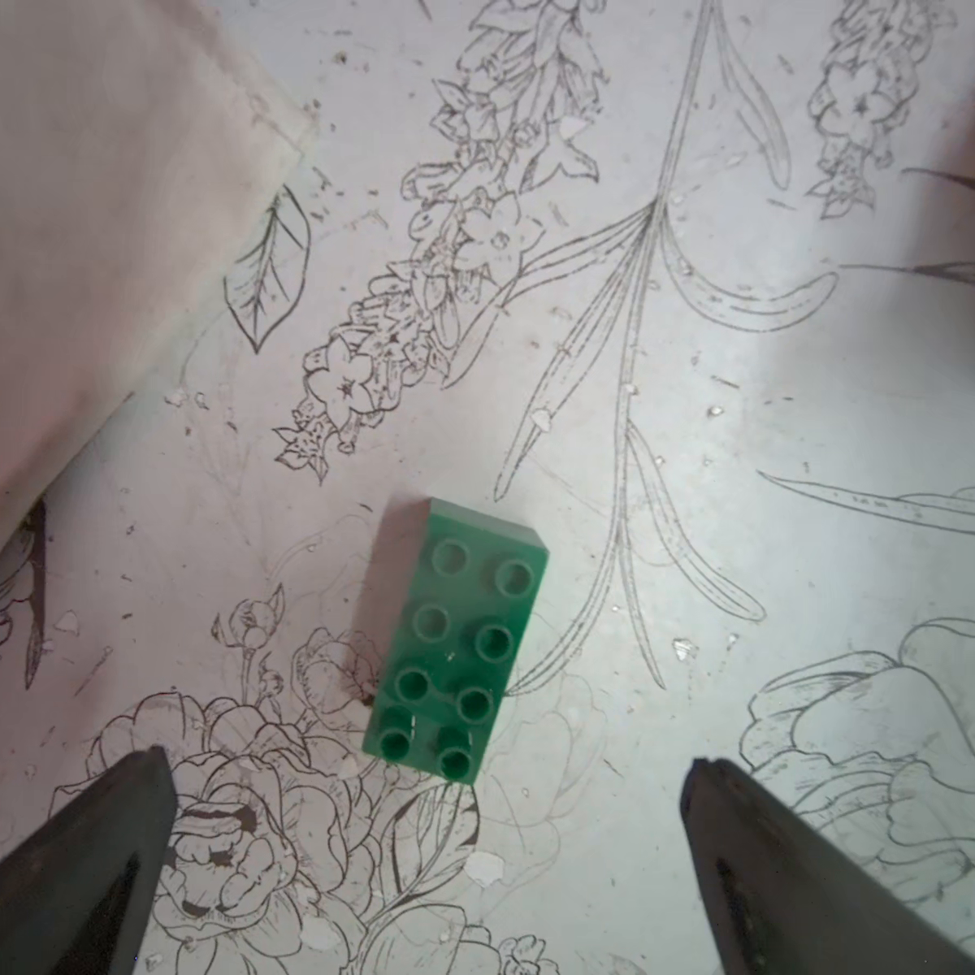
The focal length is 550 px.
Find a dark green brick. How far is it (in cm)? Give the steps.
Pixel: (458, 643)
Edges: (418, 770), (492, 517)
Size in pixels = sqrt((492 - 418)**2 + (770 - 517)**2) = 264 px
True size ~ 6.6 cm
Distance from the camera = focal length * true size / size in pixels = 550 * 6.6 / 264 = 13.8 cm
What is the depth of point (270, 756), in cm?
16.5
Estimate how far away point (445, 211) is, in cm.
14.2
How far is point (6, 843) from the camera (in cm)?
17.0
